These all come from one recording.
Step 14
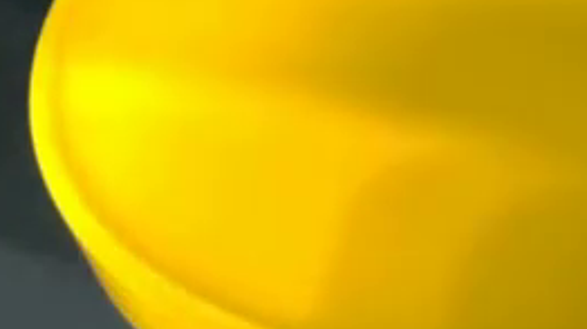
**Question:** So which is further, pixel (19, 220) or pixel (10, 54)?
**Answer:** Pixel (10, 54)

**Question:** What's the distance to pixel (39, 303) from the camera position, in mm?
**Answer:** 303 millimeters

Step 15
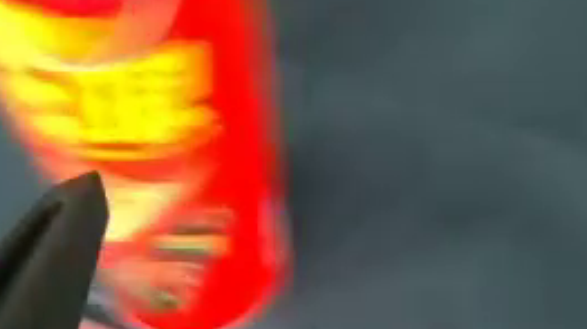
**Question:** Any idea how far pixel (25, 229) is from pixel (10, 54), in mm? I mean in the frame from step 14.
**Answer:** 126 millimeters

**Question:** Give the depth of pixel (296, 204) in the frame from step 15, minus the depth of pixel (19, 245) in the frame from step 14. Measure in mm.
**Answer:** -44 millimeters

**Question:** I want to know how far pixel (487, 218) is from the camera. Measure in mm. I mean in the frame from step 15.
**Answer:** 275 millimeters

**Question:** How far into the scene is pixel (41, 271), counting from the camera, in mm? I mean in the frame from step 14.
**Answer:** 314 millimeters

